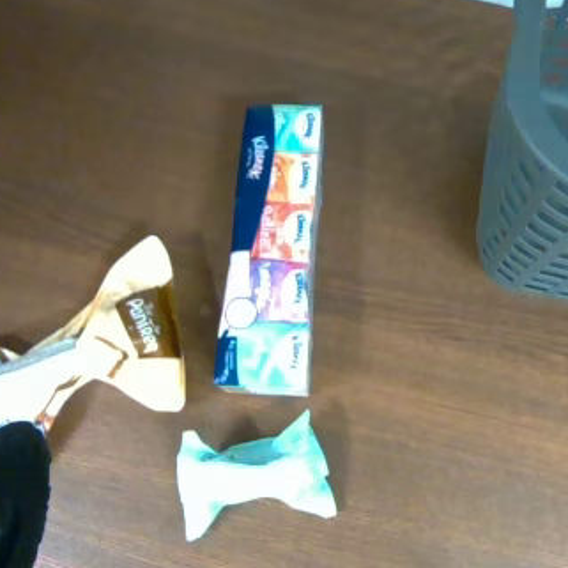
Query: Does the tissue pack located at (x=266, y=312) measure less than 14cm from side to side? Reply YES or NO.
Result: YES
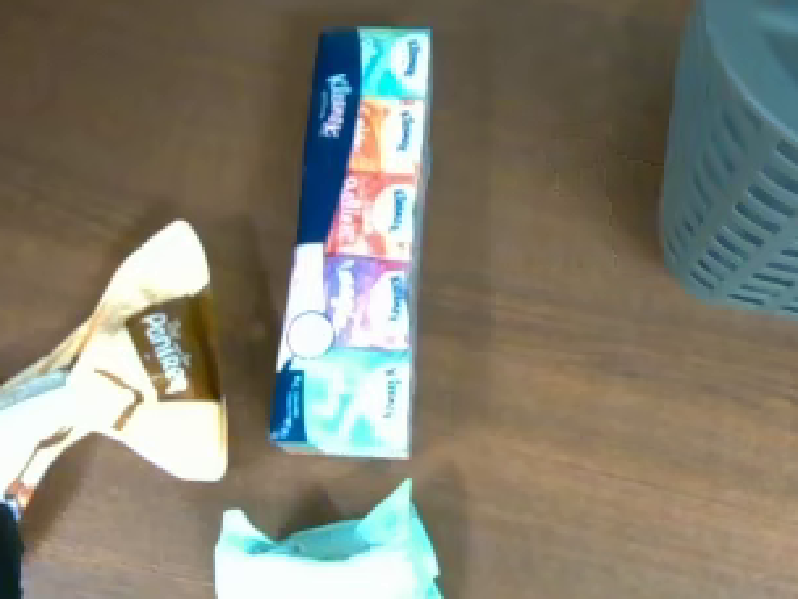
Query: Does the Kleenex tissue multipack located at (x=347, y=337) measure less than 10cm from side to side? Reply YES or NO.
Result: YES
